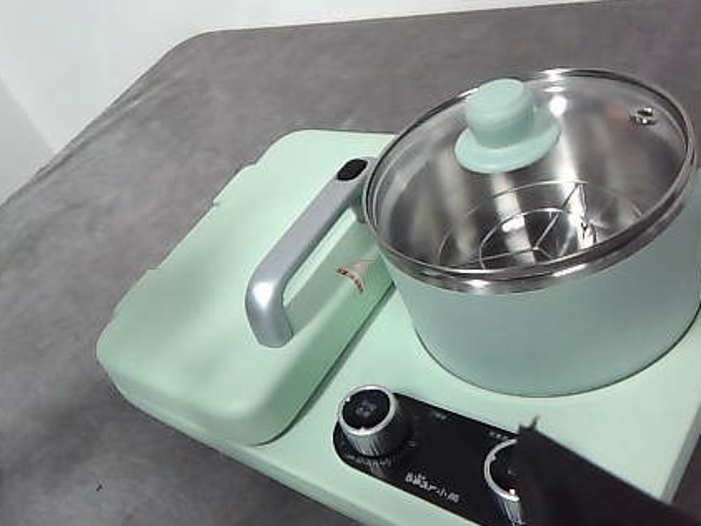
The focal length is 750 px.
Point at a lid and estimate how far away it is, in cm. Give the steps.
Location: (535, 178)
Edge pixels: (500, 78), (561, 277)
Apparent size = sqrt((561 - 500)^2 + (277 - 78)^2) = 208 px
Actual size ≈ 9.6 cm
Depth = focal length * actual size / apparent size = 750 * 9.6 / 208 = 34.6 cm
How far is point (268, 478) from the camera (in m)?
0.489
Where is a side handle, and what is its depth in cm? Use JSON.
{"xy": [265, 310], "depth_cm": 43.1}
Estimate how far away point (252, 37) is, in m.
1.029
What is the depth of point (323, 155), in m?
0.571
